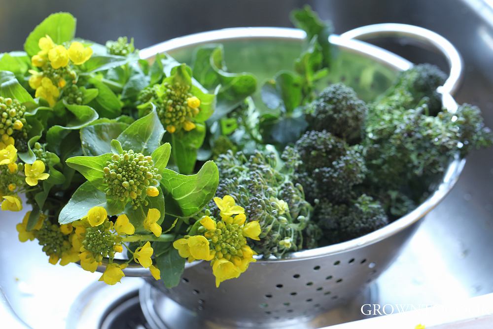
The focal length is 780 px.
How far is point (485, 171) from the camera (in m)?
0.733
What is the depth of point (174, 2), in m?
0.877
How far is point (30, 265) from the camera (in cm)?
68.0
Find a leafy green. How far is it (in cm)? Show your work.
Location: (189, 190)
Opposite edges: (166, 203), (218, 172)
Size in pixels = √((218 − 166)² + (203 − 172)²) = 61 px
Physical size ≈ 3.9 cm
Depth = focal length × physical size / size in pixels = 780 × 3.9 / 61 = 49.9 cm
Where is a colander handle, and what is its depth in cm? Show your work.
Location: (418, 37)
Opposite edges: (350, 30), (462, 66)
Size in pixels = √((462 − 350)² + (66 − 30)²) = 118 px
Physical size ≈ 10.8 cm
Depth = focal length × physical size / size in pixels = 780 × 10.8 / 118 = 71.4 cm
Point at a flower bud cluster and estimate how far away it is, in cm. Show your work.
Location: (130, 176)
Opposite edges: (104, 181), (157, 172)
Size in pixels = √((157 − 104)² + (181 − 172)²) = 54 px
Physical size ≈ 3.3 cm
Depth = focal length × physical size / size in pixels = 780 × 3.3 / 54 = 47.7 cm
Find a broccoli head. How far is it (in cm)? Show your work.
Location: (349, 218)
Opposite edges: (317, 222), (385, 214)
Size in pixels = √((385 − 317)² + (222 − 214)²) = 68 px
Physical size ≈ 5.1 cm
Depth = focal length × physical size / size in pixels = 780 × 5.1 / 68 = 58.5 cm
